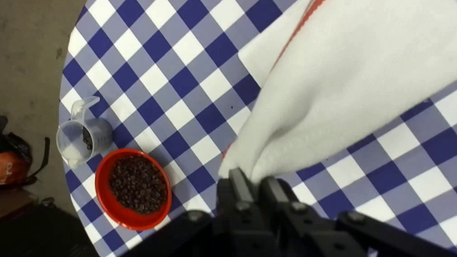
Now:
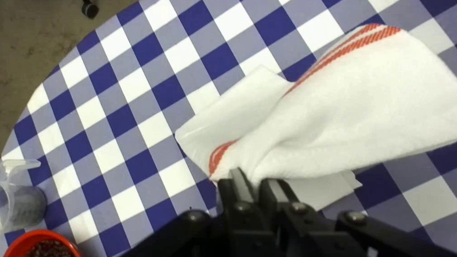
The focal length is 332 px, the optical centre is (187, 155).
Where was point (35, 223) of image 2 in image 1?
[108, 146]
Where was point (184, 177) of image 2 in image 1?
[222, 84]
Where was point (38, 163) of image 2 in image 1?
[97, 99]
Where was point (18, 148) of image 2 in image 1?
[72, 89]
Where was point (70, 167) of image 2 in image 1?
[123, 95]
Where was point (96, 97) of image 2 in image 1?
[128, 30]
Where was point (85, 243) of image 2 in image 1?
[153, 152]
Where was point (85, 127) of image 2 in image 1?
[126, 58]
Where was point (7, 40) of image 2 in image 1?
out of view
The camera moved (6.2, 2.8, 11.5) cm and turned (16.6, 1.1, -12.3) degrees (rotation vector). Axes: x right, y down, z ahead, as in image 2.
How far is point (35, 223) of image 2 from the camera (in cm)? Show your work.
Match in image 1: (108, 146)
Lens distortion: small
Corrected for the turn = (108, 146) rotated by (-16.6, -1.1, 12.3) degrees = (92, 225)
Disparity in x = 92 - 35 = 57 px
Pixels from centre = 92 - 187 = -95 px
Depth = (focal length * move right - pixels from centre * move ahead) / disparity = (332 * 6.2 - (-95) * 11.5) / 57 = (2058.4 - (-1092.5)) / 57 = 3150.9 / 57 = 55.3 cm
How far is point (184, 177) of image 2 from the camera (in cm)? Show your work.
Match in image 1: (222, 84)
Lens distortion: small
Corrected for the turn = (222, 84) rotated by (-16.6, -1.1, 12.3) degrees = (219, 189)
Disparity in x = 219 - 184 = 35 px
Pixels from centre = 219 - 187 = 32 px
Depth = (focal length * move right - pixels from centre * move ahead) / disparity = (332 * 6.2 - 32 * 11.5) / 35 = (2058.4 - 368) / 35 = 1690.4 / 35 = 48.3 cm
